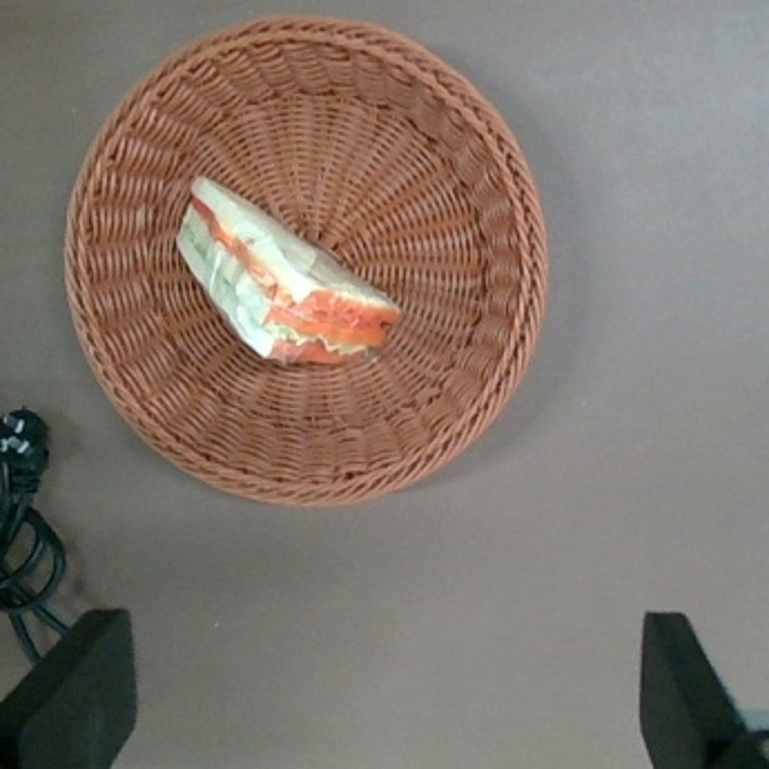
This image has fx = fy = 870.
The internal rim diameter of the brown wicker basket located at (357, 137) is 27 centimeters.
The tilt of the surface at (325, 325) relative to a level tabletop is 66°.
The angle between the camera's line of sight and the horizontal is 78°.
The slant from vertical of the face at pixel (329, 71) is 31°.
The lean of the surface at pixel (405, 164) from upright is 88°.
